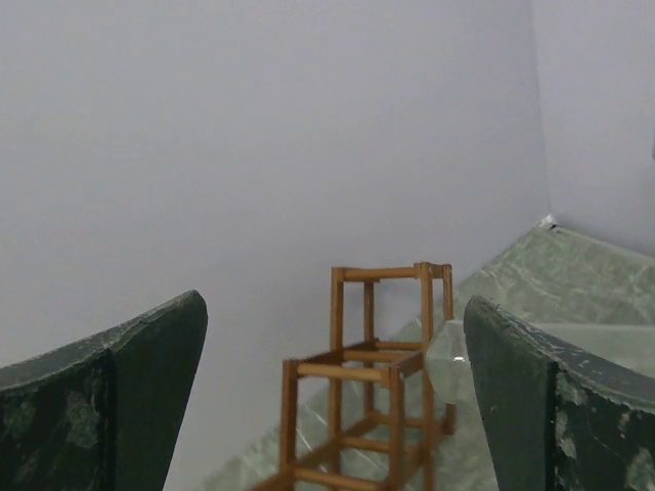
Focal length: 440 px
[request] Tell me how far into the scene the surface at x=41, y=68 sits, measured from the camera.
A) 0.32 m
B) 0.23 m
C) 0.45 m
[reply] C
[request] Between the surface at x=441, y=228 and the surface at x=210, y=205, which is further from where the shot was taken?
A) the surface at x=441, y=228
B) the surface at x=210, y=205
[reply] A
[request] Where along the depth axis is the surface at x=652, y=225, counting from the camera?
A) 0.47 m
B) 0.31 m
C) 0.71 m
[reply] C
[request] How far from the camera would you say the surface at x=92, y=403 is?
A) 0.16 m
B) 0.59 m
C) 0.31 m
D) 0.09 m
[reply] D
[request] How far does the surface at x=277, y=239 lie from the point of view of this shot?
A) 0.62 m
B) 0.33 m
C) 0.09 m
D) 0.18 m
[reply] A
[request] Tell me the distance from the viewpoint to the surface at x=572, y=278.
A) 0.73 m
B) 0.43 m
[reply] A
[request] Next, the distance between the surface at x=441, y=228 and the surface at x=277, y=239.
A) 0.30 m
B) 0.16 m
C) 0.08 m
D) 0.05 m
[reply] A
